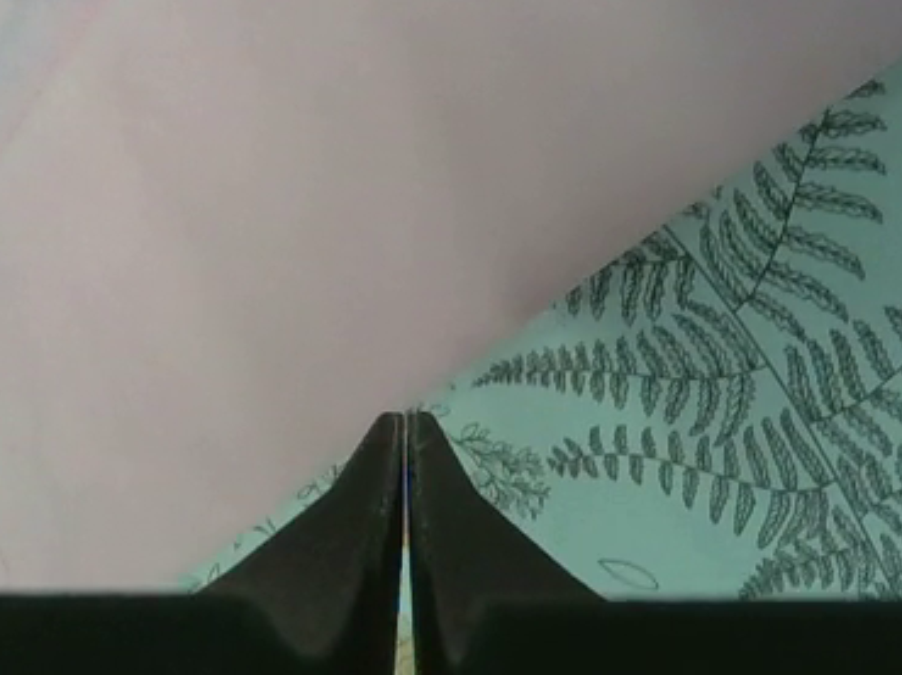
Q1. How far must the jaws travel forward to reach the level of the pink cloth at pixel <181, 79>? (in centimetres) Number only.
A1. 8.4

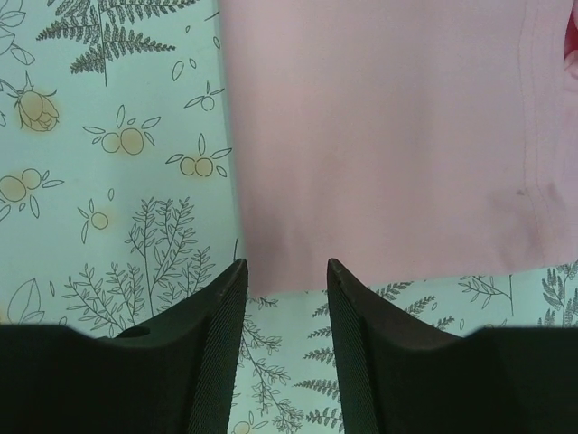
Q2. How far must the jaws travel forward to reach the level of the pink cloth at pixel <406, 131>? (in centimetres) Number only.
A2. 8.0

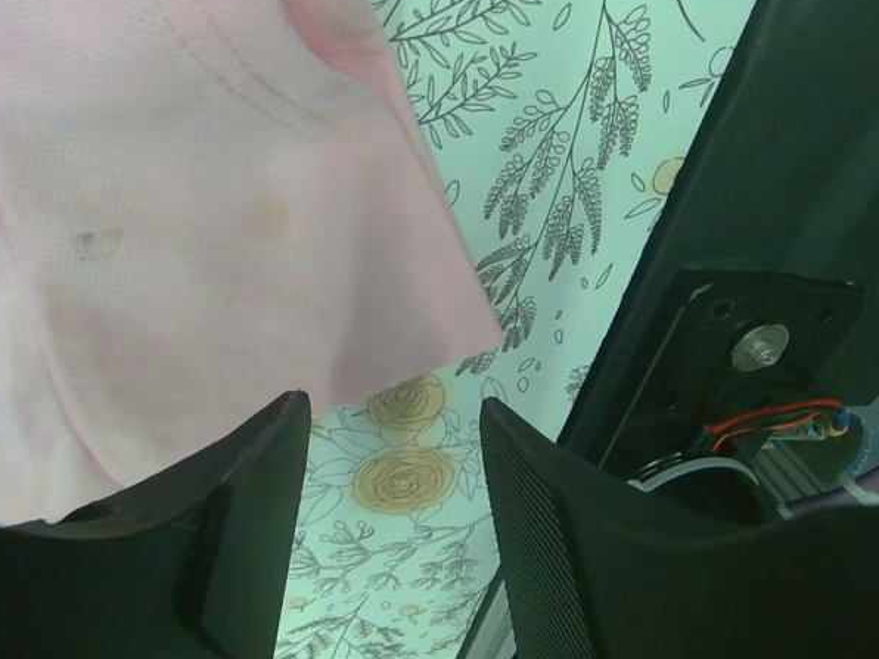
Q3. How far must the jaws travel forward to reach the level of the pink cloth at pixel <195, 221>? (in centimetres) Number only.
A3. 3.2

